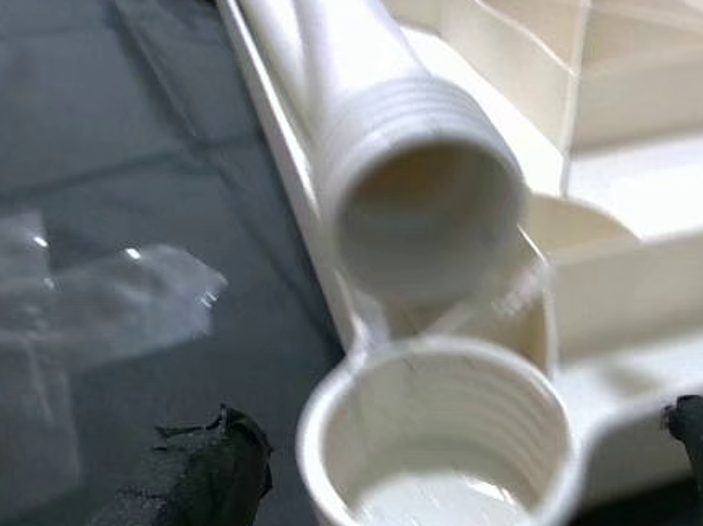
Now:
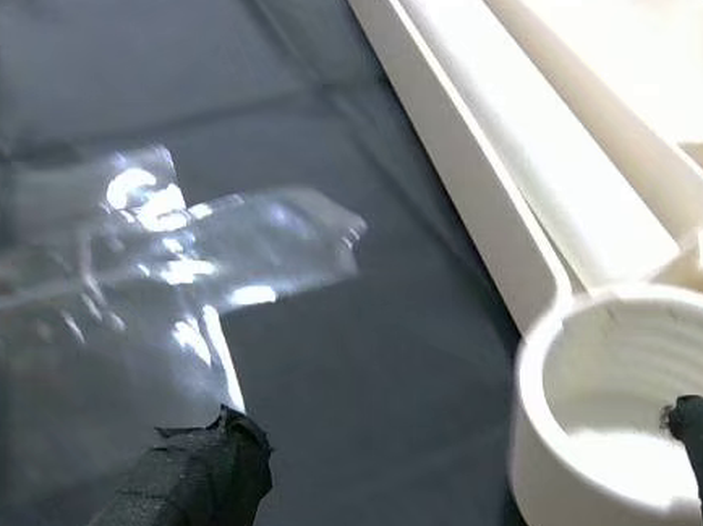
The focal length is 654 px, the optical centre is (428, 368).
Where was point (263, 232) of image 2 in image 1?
[123, 293]
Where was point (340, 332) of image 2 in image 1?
[187, 392]
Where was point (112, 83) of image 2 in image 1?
out of view
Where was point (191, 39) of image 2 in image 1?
[80, 101]
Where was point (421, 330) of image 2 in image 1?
[266, 387]
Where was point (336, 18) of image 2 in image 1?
[224, 77]
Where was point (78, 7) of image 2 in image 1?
out of view
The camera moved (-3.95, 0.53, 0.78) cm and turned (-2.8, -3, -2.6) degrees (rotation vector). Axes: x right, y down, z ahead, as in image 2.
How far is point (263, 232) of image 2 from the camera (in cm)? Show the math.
Match in image 1: (123, 293)
Lens distortion: small
Without the rotation = (123, 293) rotated by (2.8, 3, 2.6) degrees = (166, 250)
Disparity in x = 166 - 263 = -97 px
Pixels from centre = 166 - 428 = -262 px
Depth = (focal length * move right - pixels from centre * move ahead) / disparity = (654 * (-3.95) - (-262) * 0.78) / (-97) = (-2583.3 - (-204.36)) / (-97) = -2378.94 / (-97) = 24.5 cm
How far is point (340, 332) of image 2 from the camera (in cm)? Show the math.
Match in image 1: (187, 392)
Lens distortion: small
Without the rotation = (187, 392) rotated by (2.8, 3, 2.6) degrees = (225, 350)
Disparity in x = 225 - 340 = -115 px
Pixels from centre = 225 - 428 = -203 px
Depth = (focal length * move right - pixels from centre * move ahead) / disparity = (654 * (-3.95) - (-203) * 0.78) / (-115) = (-2583.3 - (-158.34)) / (-115) = -2424.96 / (-115) = 21.1 cm
